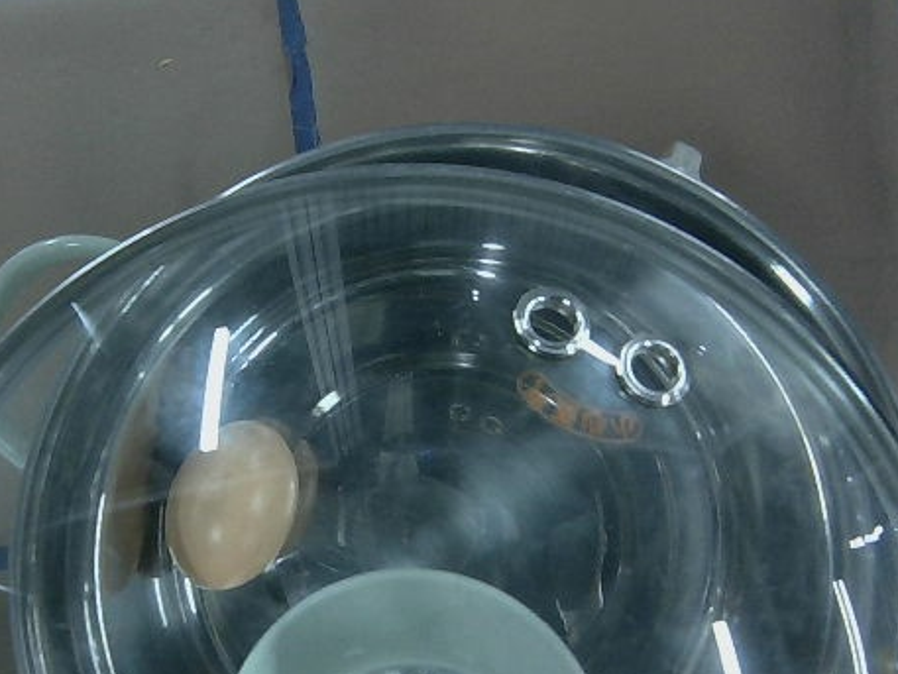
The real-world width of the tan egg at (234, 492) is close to 4.4 cm.
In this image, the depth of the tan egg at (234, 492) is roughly 26.0 cm.
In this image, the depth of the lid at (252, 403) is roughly 24.6 cm.
